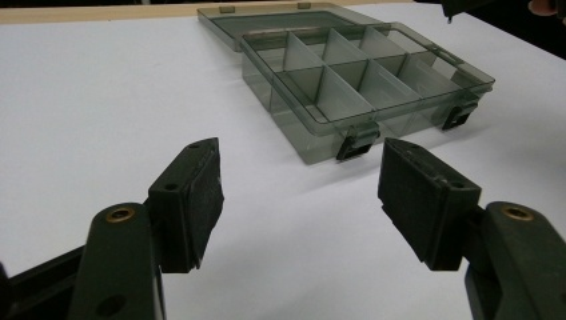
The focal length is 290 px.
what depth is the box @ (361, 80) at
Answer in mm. The camera's distance to the box @ (361, 80) comes out to 268 mm.
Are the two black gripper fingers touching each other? No, they're apart.
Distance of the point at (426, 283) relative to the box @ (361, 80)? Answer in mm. Going straight from the box @ (361, 80) to the point at (426, 283) covers 178 mm.
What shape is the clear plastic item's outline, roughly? Rectangular
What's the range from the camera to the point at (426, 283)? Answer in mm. The point at (426, 283) has a depth from the camera of 164 mm.
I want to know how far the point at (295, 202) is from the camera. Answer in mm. The camera's distance to the point at (295, 202) comes out to 191 mm.
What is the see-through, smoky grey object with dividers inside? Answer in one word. Box
